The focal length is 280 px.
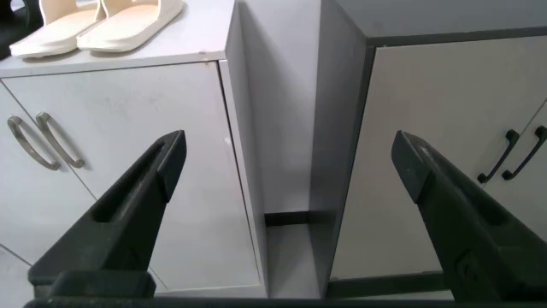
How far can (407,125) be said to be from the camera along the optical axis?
1.518ft

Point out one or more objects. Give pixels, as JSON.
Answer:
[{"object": "door handles", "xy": [51, 140]}]
